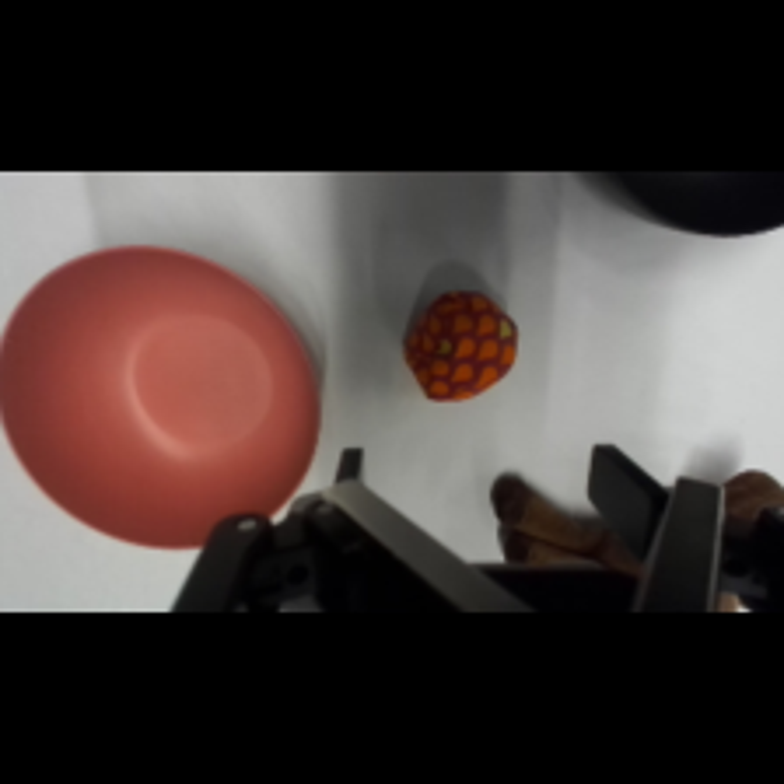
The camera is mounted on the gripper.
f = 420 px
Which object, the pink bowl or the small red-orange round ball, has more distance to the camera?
pink bowl
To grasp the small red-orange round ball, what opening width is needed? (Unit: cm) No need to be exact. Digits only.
7
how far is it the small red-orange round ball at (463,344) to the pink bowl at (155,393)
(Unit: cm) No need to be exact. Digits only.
21
